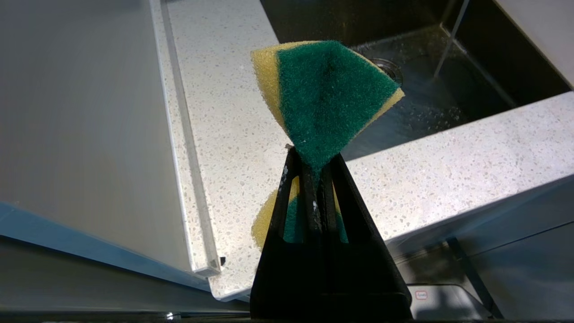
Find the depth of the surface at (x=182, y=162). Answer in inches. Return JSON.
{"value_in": 12.5}
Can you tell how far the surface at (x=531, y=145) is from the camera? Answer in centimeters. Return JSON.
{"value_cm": 33.3}
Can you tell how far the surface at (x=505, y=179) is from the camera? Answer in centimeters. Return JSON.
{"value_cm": 31.8}
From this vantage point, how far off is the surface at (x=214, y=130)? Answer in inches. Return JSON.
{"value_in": 15.0}
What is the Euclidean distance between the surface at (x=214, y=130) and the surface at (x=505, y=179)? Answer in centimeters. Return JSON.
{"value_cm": 34.6}
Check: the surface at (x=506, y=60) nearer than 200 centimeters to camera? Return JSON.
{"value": true}
